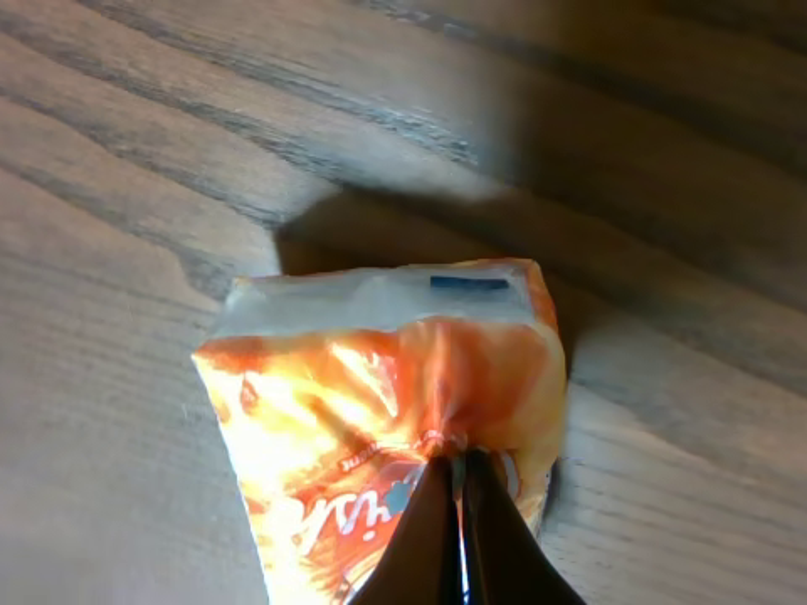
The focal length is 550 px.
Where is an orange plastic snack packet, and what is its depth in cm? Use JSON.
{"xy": [374, 368], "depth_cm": 8.2}
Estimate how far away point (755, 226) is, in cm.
8.1
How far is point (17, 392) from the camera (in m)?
0.130
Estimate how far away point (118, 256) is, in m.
0.105
